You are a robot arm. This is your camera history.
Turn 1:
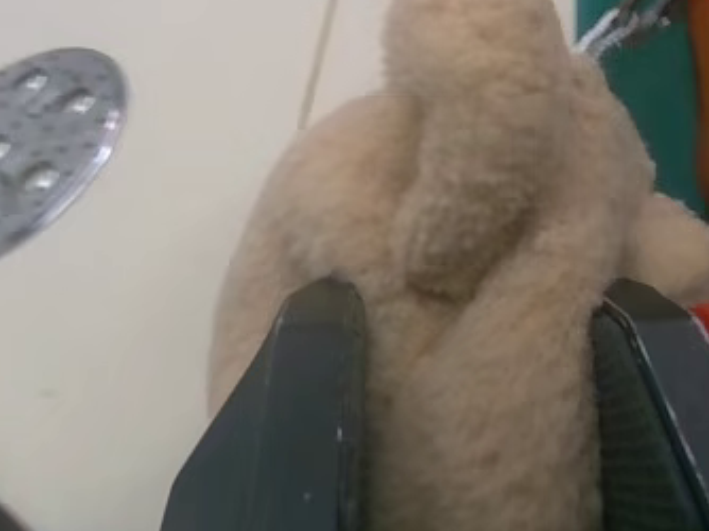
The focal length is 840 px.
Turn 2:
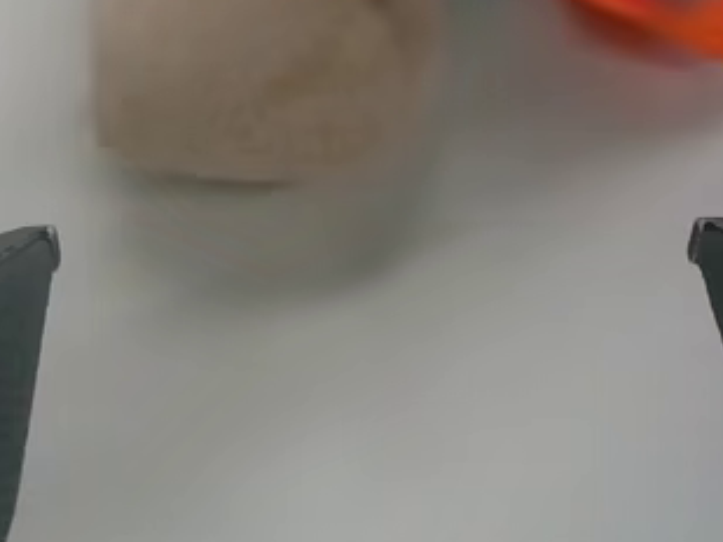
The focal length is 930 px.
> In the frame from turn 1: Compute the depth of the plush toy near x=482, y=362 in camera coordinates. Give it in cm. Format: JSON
{"estimate_cm": 7.9}
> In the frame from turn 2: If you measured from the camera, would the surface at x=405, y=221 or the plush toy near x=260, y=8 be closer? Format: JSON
{"estimate": "plush toy near x=260, y=8"}
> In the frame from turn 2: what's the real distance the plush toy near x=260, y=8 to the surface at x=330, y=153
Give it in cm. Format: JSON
{"estimate_cm": 3.4}
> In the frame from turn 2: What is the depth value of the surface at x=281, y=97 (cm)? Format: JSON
{"estimate_cm": 18.1}
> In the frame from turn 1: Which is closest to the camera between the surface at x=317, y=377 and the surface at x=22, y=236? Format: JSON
{"estimate": "surface at x=317, y=377"}
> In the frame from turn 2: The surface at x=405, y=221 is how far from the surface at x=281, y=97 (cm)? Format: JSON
{"estimate_cm": 4.2}
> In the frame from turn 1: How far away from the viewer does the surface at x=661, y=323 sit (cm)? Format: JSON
{"estimate_cm": 7.5}
